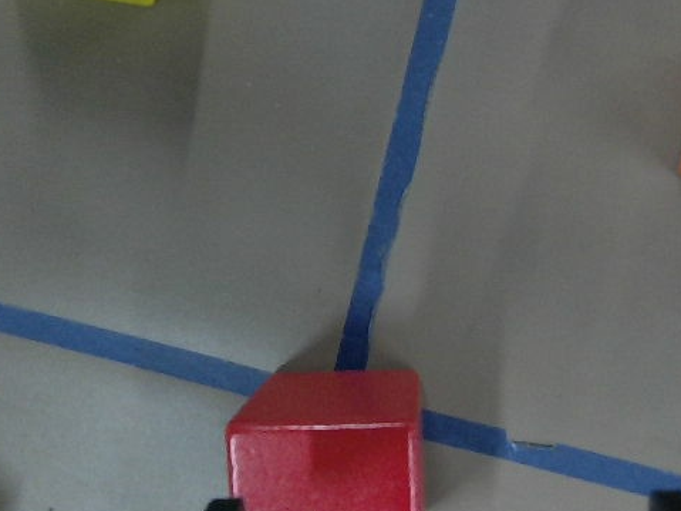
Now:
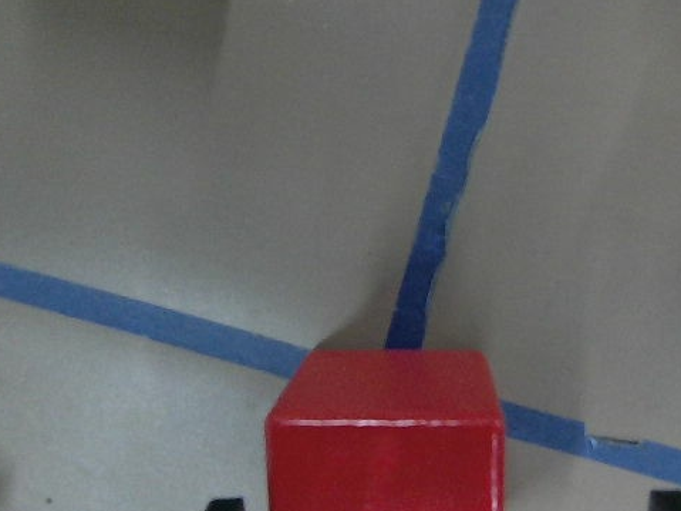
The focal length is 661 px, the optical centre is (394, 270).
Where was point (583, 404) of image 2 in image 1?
[504, 414]
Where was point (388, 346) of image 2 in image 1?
[338, 368]
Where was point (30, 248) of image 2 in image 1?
[35, 293]
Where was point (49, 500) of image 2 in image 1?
[50, 509]
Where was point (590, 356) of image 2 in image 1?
[507, 372]
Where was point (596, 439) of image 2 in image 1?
[516, 443]
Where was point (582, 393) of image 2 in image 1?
[502, 404]
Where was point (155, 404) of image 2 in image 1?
[142, 424]
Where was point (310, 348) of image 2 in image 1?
[272, 371]
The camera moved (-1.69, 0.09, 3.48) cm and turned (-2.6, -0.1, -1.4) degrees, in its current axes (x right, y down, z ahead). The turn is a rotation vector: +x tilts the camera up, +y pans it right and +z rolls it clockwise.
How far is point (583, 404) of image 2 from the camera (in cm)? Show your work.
Same point in image 1: (504, 414)
Lens distortion: small
With the camera's turn undone = (504, 414) rotated by (2.6, 0.1, 1.4) degrees = (501, 386)
Disparity in x = 501 − 583 = -82 px
Pixels from centre = 501 − 394 = 107 px
Depth = (focal length × move right − pixels from centre × move ahead) ÷ disparity = (661 × (-1.69) − 107 × 3.48) ÷ (-82) = (-1117.09 − 372.36) ÷ (-82) = -1489.45 ÷ (-82) = 18.2 cm
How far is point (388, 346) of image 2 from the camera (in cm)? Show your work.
Same point in image 1: (338, 368)
Lens distortion: small
With the camera's turn undone = (338, 368) rotated by (2.6, 0.1, 1.4) degrees = (337, 336)
Disparity in x = 337 − 388 = -51 px
Pixels from centre = 337 − 394 = -57 px
Depth = (focal length × move right − pixels from centre × move ahead) ÷ disparity = (661 × (-1.69) − (-57) × 3.48) ÷ (-51) = (-1117.09 − (-198.36)) ÷ (-51) = -918.73 ÷ (-51) = 18.0 cm
